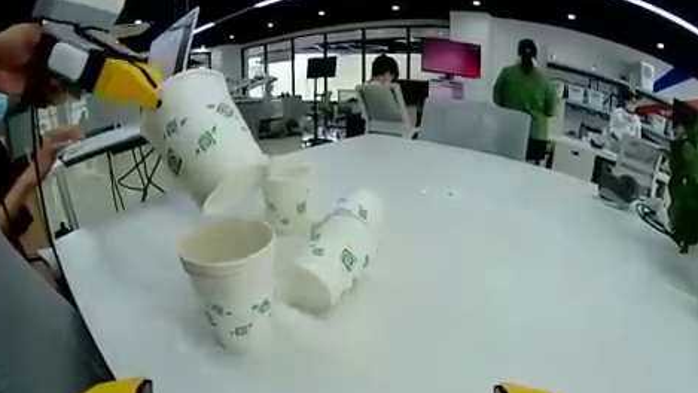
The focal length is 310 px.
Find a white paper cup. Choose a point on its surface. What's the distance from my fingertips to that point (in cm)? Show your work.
Where the fingertips would meet: pixel (346, 350), depth ~ 12.8 cm
White paper cup: pixel (244, 313), depth ~ 21.6 cm
Forward = object depth - fingertip depth = 21.6 - 12.8 = 8.8 cm
Right of the fingertips ~ -6.6 cm
Down from the fingertips ~ 1.1 cm
Distance = sqrt(forward**2 + right**2 + down**2) = sqrt(8.8**2 + (-6.6)**2 + 1.1**2) = 11.1 cm
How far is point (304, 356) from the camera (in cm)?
22.1
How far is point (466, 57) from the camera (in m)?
2.82
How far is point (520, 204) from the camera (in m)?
0.43
